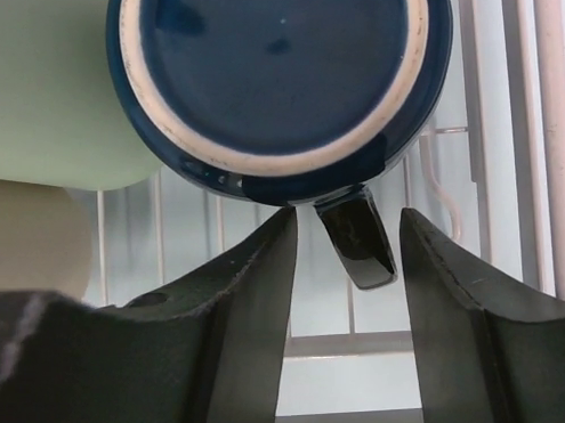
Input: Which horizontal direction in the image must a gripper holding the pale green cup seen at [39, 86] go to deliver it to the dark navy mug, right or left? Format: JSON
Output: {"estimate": "right"}
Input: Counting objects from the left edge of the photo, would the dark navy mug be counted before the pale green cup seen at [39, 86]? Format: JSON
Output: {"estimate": "no"}
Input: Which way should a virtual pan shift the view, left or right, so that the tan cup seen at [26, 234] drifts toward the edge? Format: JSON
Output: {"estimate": "right"}
